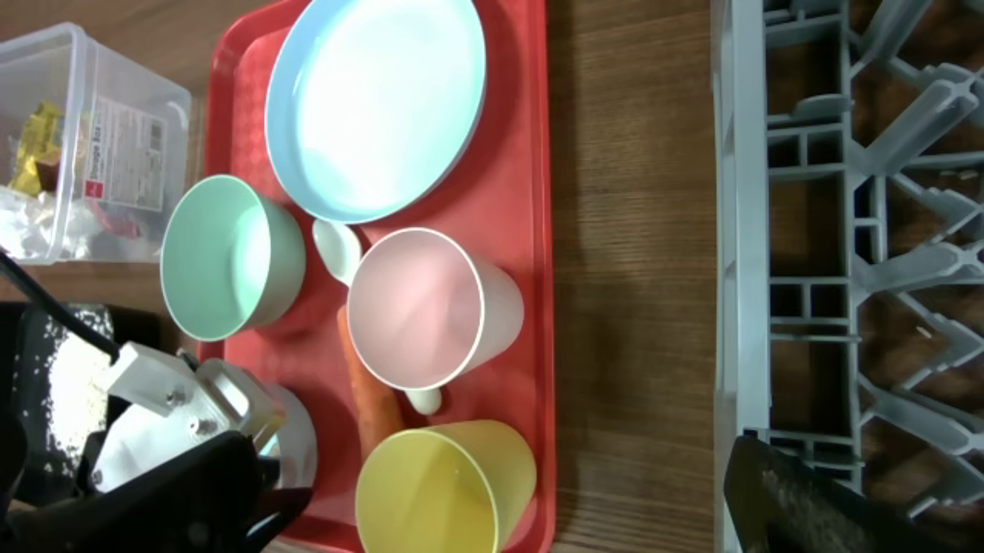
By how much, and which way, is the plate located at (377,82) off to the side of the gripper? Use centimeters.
left 8.1 centimeters
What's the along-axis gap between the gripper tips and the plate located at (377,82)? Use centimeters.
31.2 centimeters
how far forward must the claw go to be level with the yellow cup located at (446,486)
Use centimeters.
14.3 centimeters
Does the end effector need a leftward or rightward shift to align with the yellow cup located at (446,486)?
left
